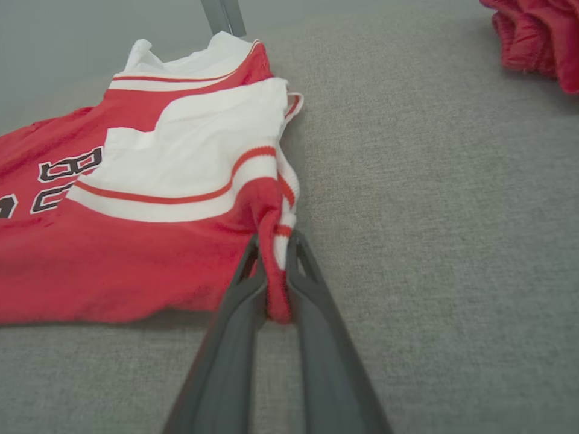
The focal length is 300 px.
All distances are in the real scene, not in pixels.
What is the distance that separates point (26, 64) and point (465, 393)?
102.5 cm

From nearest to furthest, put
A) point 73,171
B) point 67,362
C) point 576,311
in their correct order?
point 576,311
point 67,362
point 73,171

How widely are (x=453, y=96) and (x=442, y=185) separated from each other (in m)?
0.08

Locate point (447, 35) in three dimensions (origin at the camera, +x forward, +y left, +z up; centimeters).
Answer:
(24.5, -12.8, 14.7)

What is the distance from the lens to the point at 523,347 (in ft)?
0.37

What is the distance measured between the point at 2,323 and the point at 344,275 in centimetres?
19.1

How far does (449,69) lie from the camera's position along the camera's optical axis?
0.21 metres

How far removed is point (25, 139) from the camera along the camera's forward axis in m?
0.24

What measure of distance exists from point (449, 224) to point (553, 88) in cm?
12.5

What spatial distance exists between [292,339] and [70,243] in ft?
0.41

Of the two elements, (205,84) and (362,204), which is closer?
(362,204)

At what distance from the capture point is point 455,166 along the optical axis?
0.16 metres

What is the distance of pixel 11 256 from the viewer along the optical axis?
0.508 feet

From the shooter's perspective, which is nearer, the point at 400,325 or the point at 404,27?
the point at 400,325

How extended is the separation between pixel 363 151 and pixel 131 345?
159 mm

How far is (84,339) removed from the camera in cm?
14.0

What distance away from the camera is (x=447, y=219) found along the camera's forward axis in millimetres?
143

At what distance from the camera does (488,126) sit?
173 mm

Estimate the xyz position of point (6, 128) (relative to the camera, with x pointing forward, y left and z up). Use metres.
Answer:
(0.317, 0.334, 0.105)

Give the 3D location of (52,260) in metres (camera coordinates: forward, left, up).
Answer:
(0.149, 0.128, -0.024)

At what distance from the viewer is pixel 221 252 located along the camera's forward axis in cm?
13.4

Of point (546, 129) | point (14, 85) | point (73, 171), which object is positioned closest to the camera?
point (546, 129)
